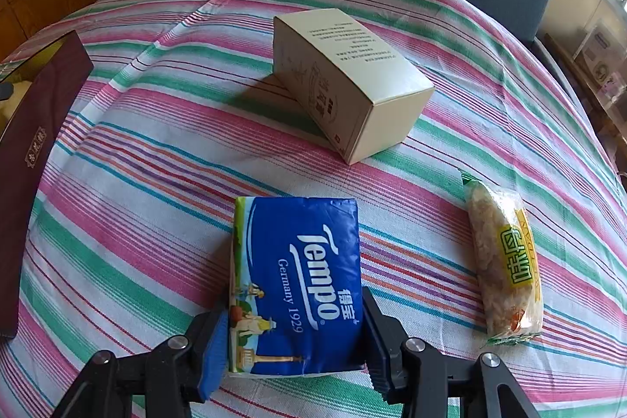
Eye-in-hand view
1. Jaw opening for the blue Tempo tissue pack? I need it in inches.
1.9 inches
